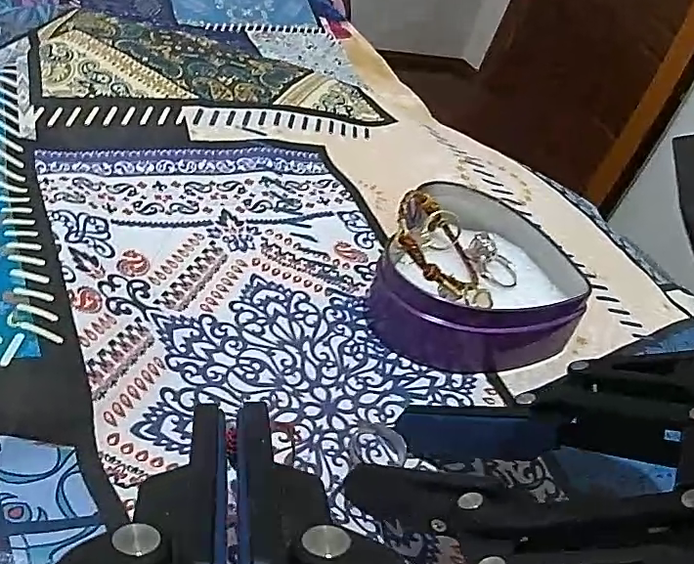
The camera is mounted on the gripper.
Comparing how far pixel (513, 248) and pixel (447, 446) are from the camera, the nearer is pixel (447, 446).
In camera coordinates, pixel (128, 86) has a depth of 0.312 m.
Between pixel (650, 74) and pixel (598, 490), the one more in the foreground is pixel (598, 490).
The camera depth at pixel (127, 103) is 0.304 m.
The camera is separated from pixel (585, 53) by 1.864 m.
